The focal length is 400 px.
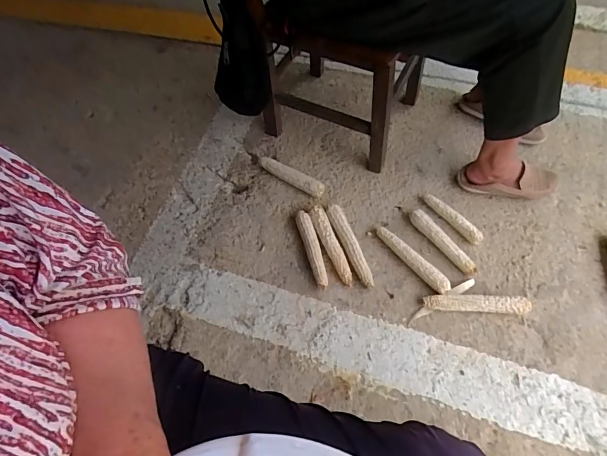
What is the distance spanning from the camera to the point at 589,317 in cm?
80.7

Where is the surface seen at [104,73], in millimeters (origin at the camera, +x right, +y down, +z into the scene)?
(-613, -475, 1241)

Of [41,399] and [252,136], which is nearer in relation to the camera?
[41,399]

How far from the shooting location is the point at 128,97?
115.3cm

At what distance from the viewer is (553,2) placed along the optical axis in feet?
1.99

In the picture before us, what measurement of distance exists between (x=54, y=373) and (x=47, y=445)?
0.04 m

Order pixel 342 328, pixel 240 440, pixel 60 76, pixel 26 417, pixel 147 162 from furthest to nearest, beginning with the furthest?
pixel 60 76, pixel 147 162, pixel 342 328, pixel 240 440, pixel 26 417

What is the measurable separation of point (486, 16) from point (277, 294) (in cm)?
61.5

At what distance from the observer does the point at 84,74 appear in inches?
49.68

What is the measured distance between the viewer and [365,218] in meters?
0.92

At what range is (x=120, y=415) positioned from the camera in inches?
9.72

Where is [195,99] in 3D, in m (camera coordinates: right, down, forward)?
(-0.306, -0.363, 1.145)

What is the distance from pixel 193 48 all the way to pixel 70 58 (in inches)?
16.86

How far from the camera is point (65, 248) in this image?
0.913ft

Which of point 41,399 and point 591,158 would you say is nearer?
point 41,399

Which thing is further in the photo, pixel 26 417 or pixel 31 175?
pixel 31 175

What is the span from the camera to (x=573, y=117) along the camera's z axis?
1.06 meters

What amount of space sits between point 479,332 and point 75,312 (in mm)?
739

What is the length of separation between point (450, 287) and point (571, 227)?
33.1 centimetres

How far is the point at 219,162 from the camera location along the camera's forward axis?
1005mm

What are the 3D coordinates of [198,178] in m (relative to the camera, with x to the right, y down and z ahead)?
(-0.259, -0.121, 0.992)

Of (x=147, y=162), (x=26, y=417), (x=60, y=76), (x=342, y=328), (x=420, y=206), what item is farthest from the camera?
(x=60, y=76)

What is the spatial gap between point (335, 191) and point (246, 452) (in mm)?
749
